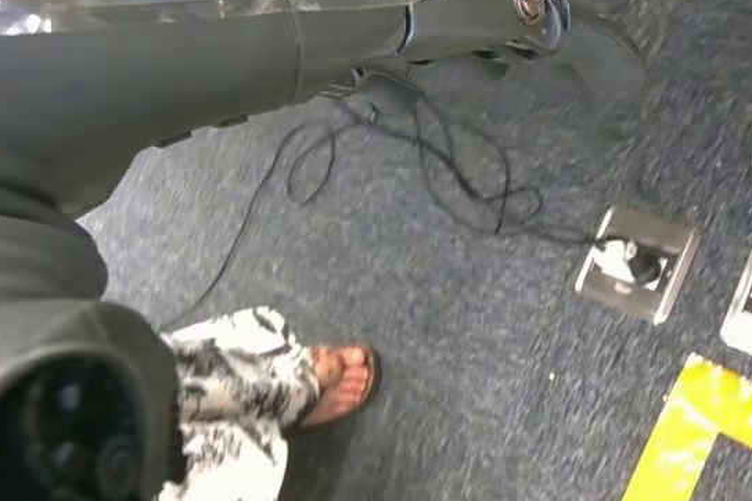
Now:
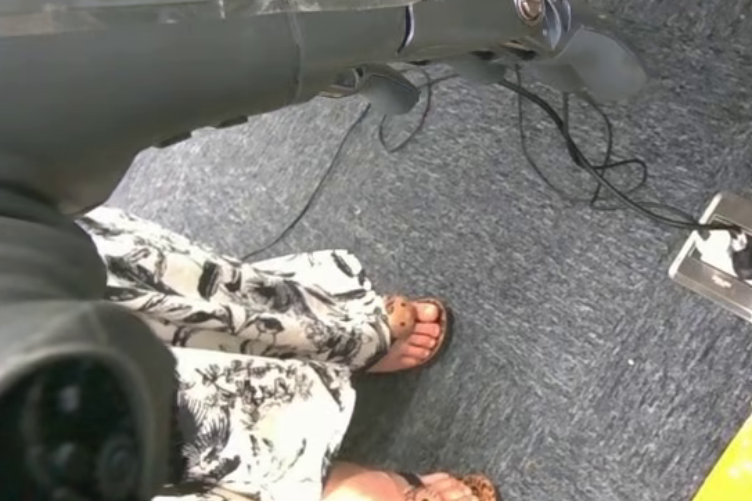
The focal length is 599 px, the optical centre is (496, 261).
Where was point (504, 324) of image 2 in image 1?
[430, 358]
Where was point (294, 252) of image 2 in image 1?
[213, 316]
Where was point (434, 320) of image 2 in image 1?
[361, 364]
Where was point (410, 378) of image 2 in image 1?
[345, 425]
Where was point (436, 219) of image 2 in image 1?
[353, 265]
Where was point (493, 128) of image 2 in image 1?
[398, 170]
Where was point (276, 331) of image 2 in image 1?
[200, 396]
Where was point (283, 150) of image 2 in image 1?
[192, 215]
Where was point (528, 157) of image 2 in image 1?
[433, 194]
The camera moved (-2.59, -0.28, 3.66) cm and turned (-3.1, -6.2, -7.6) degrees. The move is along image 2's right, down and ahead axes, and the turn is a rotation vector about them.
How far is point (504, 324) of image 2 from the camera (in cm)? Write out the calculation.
In image 1: (430, 358)
Lens distortion: small
Corrected for the turn = (430, 358) rotated by (3.1, 6.2, 7.6) degrees = (485, 319)
Parallax in x = 485 - 504 = -19 px
Pixels from centre = 485 - 496 = -11 px
Depth = (focal length * move right - pixels from centre * move ahead) / parallax = (599 * (-2.59) - (-11) * 3.66) / (-19) = (-1551.41 - (-40.26)) / (-19) = -1511.15 / (-19) = 79.5 cm
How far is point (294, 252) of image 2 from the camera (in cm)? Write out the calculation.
In image 1: (213, 316)
Lens distortion: small
Corrected for the turn = (213, 316) rotated by (3.1, 6.2, 7.6) degrees = (287, 250)
Parallax in x = 287 - 294 = -7 px, too small to triangulate
Depth by eye ≈ 106.1 cm
